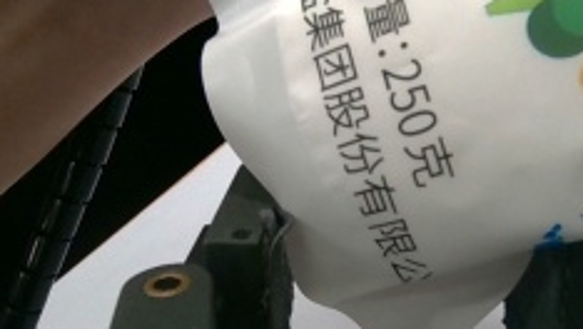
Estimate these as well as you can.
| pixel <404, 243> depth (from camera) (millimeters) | 78 |
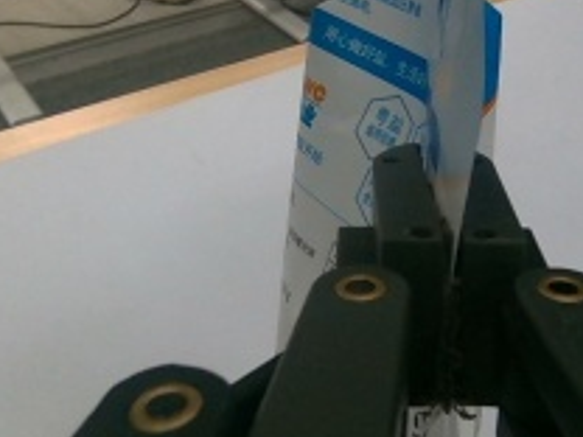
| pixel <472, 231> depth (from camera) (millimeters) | 84 |
